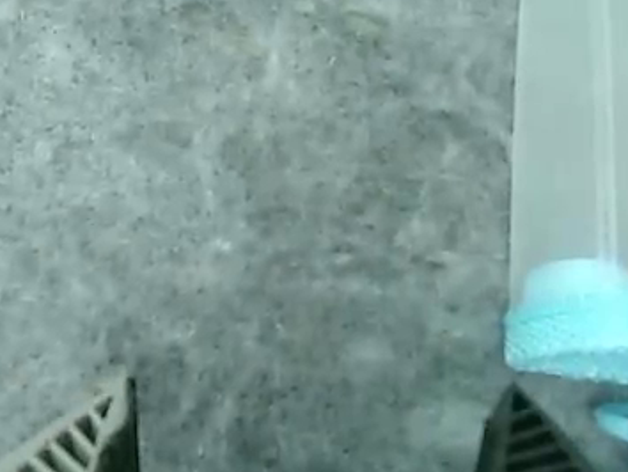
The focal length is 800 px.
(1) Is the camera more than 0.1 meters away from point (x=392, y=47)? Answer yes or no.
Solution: yes
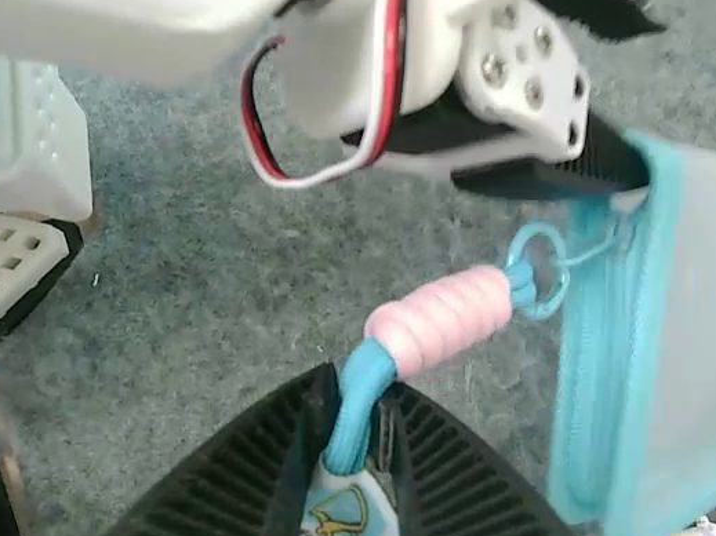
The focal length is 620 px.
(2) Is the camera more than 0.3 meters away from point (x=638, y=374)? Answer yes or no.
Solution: no
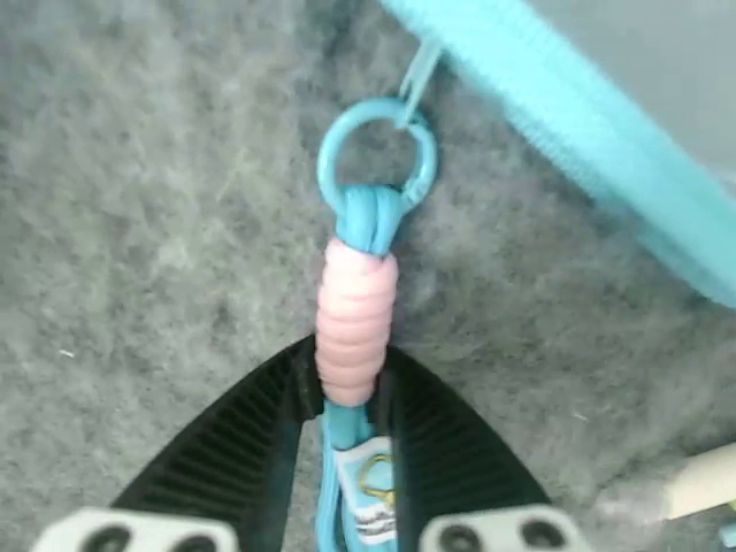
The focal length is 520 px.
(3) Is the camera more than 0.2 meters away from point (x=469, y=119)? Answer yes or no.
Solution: no
